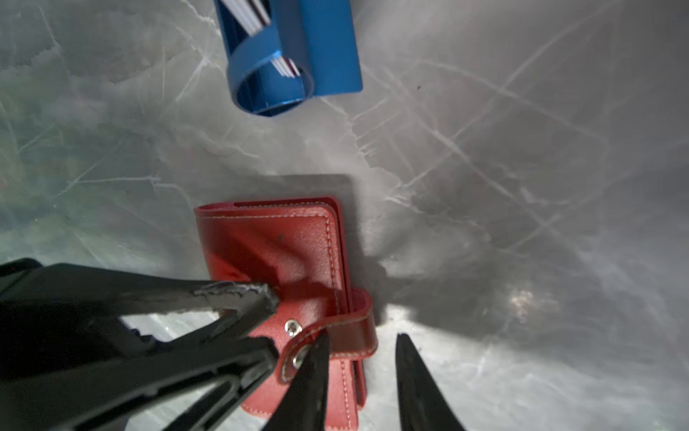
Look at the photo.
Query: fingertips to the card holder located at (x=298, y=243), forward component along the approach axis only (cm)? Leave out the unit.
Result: 2.3
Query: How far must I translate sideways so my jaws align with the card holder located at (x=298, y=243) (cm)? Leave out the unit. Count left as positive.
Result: 2.4
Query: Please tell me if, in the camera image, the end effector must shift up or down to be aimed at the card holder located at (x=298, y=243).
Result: up
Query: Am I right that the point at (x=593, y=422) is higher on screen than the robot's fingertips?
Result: no
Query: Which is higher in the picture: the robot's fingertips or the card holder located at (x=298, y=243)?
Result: the card holder located at (x=298, y=243)
